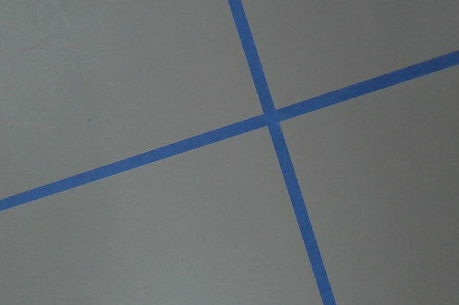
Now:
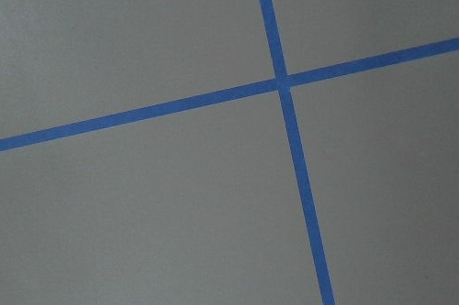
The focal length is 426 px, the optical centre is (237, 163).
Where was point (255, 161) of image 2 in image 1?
[252, 198]
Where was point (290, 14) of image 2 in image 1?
[272, 47]
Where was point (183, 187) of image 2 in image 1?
[183, 228]
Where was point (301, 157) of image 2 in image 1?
[297, 191]
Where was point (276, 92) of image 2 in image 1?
[266, 127]
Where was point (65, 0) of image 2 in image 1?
[54, 57]
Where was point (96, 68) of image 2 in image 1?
[90, 120]
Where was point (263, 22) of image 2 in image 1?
[246, 58]
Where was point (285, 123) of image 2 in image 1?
[278, 158]
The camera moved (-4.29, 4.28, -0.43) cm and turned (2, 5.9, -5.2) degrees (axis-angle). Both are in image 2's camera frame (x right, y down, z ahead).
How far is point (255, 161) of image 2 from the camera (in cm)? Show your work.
In image 1: (252, 198)
Lens distortion: small
With the camera's turn undone = (252, 198) rotated by (-2, -5.9, 5.2) degrees = (204, 212)
Disparity in x = 204 - 255 = -51 px
Pixels from centre = 204 - 237 = -33 px
Depth = (focal length * move right - pixels from centre * move ahead) / disparity = (426 * (-4.29) - (-33) * (-0.43)) / (-51) = (-1827.54 - 14.19) / (-51) = -1841.73 / (-51) = 36.1 cm
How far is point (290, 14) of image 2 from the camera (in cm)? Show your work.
In image 1: (272, 47)
Lens distortion: small
With the camera's turn undone = (272, 47) rotated by (-2, -5.9, 5.2) degrees = (238, 65)
Disparity in x = 238 - 290 = -52 px
Pixels from centre = 238 - 237 = 1 px
Depth = (focal length * move right - pixels from centre * move ahead) / disparity = (426 * (-4.29) - 1 * (-0.43)) / (-52) = (-1827.54 - (-0.43)) / (-52) = -1827.11 / (-52) = 35.1 cm
